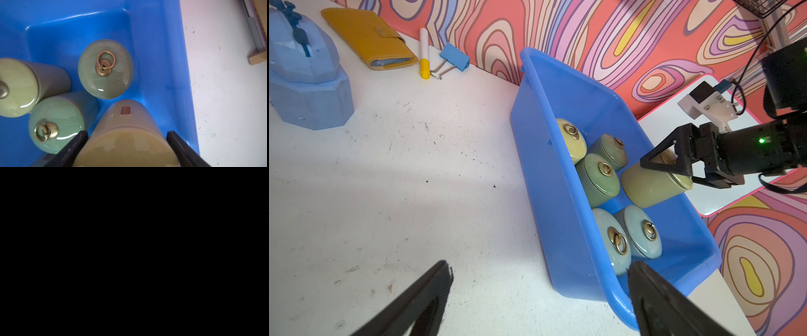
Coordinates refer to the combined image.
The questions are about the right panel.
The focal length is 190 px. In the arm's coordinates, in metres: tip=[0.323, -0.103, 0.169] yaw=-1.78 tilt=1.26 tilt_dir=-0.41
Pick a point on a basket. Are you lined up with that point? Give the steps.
Basket: at (560, 233)
Spot straight below the gripper: (460, 310)
Error right in the picture ≈ 0.085 m
Error up in the picture ≈ 0.071 m
Picture right, in the arm's axes = (cos(yaw), sin(yaw)) = (cos(-1.78), sin(-1.78)) = (-0.208, -0.978)
Picture up, in the arm's axes = (-sin(yaw), cos(yaw)) = (0.978, -0.208)
Move = error right * picture right + error up * picture up = 0.085 * (-0.208, -0.978) + 0.071 * (0.978, -0.208) = (0.052, -0.098) m
Goal = tip + move = (0.323, -0.103) + (0.052, -0.098) = (0.375, -0.201) m
Distance to move = sqrt(0.052^2 + (-0.098)^2) = 0.111 m
Lined up (within 0.02 m)? 0.111 >= 0.02, so no
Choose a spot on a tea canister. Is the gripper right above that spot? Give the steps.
Tea canister: at (647, 185)
Spot straight below the gripper: (460, 310)
Error right in the picture ≈ 0.260 m
Error up in the picture ≈ 0.177 m
Picture right, in the arm's axes = (cos(yaw), sin(yaw)) = (cos(-1.78), sin(-1.78)) = (-0.208, -0.978)
Picture up, in the arm's axes = (-sin(yaw), cos(yaw)) = (0.978, -0.208)
Move = error right * picture right + error up * picture up = 0.260 * (-0.208, -0.978) + 0.177 * (0.978, -0.208) = (0.119, -0.291) m
Goal = tip + move = (0.323, -0.103) + (0.119, -0.291) = (0.442, -0.394) m
Distance to move = sqrt(0.119^2 + (-0.291)^2) = 0.314 m
Lined up (within 0.02 m)? 0.314 >= 0.02, so no
